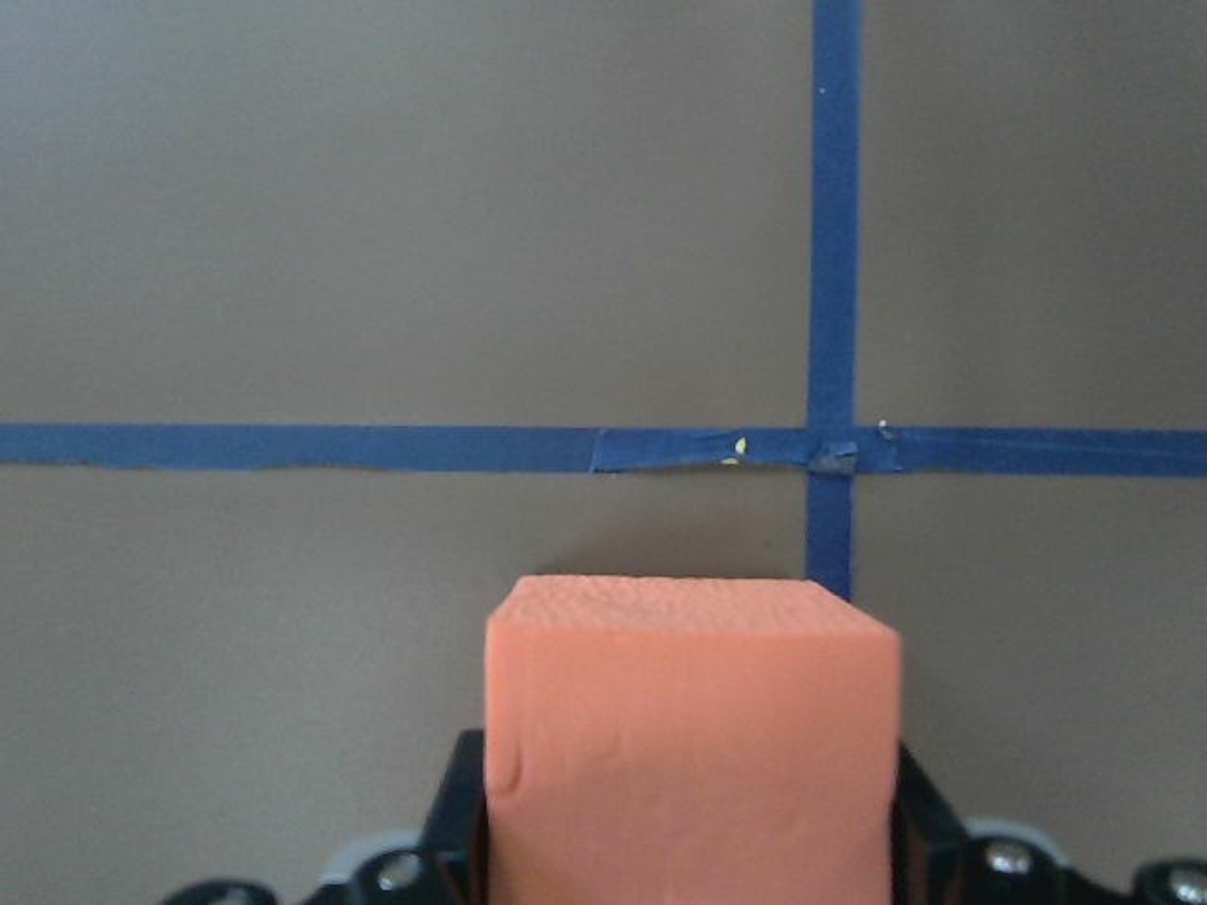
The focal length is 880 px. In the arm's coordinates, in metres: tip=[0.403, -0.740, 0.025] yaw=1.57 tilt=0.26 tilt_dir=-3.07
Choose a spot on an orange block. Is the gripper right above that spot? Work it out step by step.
Orange block: at (693, 730)
Going straight down, the gripper lands at: (671, 768)
Offset right in the image: about 0.002 m
Offset up in the image: about 0.012 m
Image right, in the arm's axes = (cos(yaw), sin(yaw)) = (cos(1.57), sin(1.57)) = (0.001, 1.000)
Image up, in the arm's axes = (-sin(yaw), cos(yaw)) = (-1.000, 0.001)
Move = offset right * image right + offset up * image up = 0.002 * (0.001, 1.000) + 0.012 * (-1.000, 0.001) = (-0.012, 0.002) m
Goal = tip + move = (0.403, -0.740) + (-0.012, 0.002) = (0.391, -0.738) m
Length of the move = sqrt((-0.012)^2 + 0.002^2) = 0.012 m
Lined up (within 0.02 m)? 0.012 < 0.02, so yes
